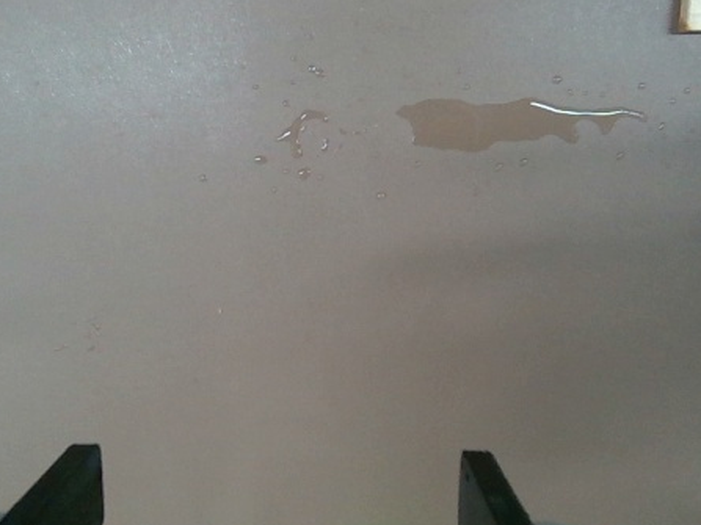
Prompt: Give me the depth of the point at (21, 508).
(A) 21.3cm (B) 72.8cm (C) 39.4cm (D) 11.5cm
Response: (D)

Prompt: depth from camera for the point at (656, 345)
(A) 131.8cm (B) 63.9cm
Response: (B)

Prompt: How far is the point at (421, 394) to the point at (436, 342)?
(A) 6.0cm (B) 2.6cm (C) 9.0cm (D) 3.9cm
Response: (A)

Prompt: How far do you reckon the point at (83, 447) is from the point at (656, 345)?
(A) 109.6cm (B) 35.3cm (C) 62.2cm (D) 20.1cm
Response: (C)

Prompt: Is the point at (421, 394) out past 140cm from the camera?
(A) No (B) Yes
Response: (A)

